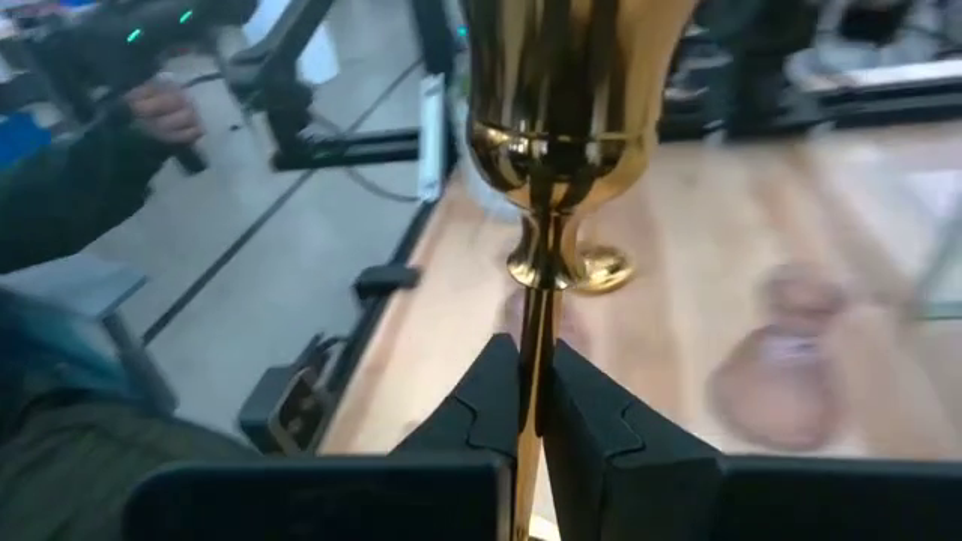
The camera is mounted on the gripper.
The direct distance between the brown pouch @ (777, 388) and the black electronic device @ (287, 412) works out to 0.294 metres.
